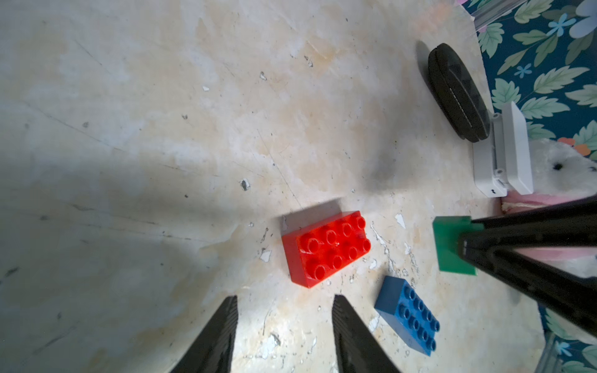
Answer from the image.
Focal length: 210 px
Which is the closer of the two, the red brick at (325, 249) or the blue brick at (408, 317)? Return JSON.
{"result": "red brick"}

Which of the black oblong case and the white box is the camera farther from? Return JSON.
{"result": "white box"}

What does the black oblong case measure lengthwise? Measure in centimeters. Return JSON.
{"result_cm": 16.0}

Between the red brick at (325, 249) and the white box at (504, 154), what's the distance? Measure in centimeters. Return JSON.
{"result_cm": 41.0}

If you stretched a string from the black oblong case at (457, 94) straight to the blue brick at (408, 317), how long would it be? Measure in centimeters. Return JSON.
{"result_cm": 30.1}

